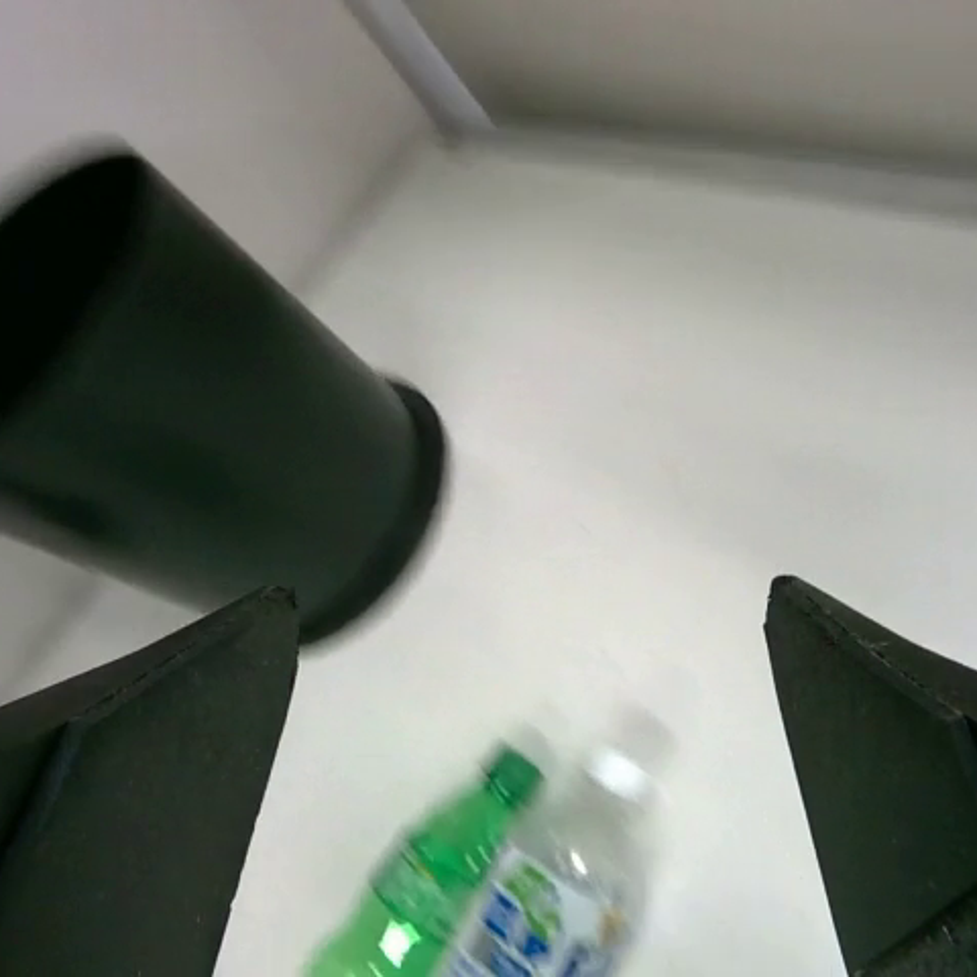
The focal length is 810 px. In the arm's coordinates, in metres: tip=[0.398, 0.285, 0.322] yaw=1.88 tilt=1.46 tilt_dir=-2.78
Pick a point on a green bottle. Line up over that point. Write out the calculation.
Green bottle: pixel (399, 931)
Going straight down, the gripper lands at: (810, 845)
Error right in the picture ≈ -0.189 m
Error up in the picture ≈ -0.031 m
Picture right, in the arm's axes = (cos(yaw), sin(yaw)) = (cos(1.88), sin(1.88)) = (-0.304, 0.953)
Picture up, in the arm's axes = (-sin(yaw), cos(yaw)) = (-0.953, -0.304)
Move = error right × picture right + error up × picture up = -0.189 × (-0.304, 0.953) + (-0.031) × (-0.953, -0.304) = (0.087, -0.171) m
New position = tip + move = (0.398, 0.285) + (0.087, -0.171) = (0.485, 0.114) m
Distance to move = √(0.087² + (-0.171)²) = 0.192 m
Lined up before the move (within 0.02 m)? 0.192 ≥ 0.02, so no
